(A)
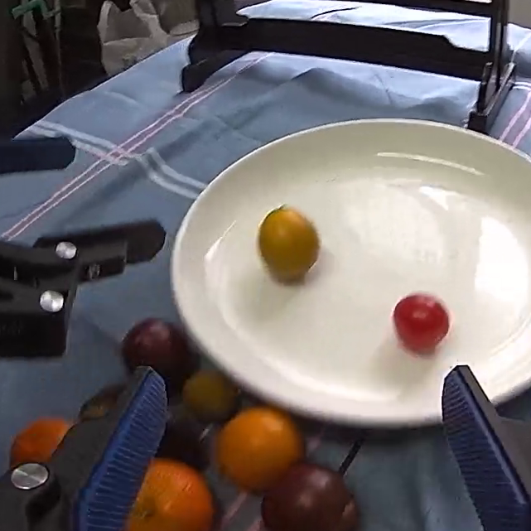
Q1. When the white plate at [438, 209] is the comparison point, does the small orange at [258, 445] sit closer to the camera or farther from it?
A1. Closer.

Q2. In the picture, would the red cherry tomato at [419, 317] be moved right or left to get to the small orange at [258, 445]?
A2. Left.

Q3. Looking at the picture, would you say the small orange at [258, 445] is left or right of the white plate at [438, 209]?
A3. Left.

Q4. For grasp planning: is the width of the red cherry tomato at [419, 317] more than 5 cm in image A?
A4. No.

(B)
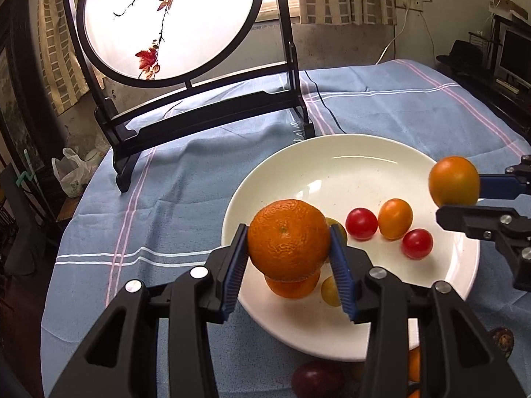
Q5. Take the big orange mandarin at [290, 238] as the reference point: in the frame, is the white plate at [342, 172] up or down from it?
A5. Up.

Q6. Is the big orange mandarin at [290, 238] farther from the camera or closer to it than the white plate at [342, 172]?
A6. Closer.

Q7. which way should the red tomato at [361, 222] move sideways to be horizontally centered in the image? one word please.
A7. Left.

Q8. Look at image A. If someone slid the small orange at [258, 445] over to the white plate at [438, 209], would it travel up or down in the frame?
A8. Up.

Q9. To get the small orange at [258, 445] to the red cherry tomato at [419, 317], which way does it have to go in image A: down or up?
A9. Up.

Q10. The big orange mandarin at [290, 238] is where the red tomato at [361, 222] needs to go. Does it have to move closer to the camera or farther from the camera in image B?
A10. Closer.

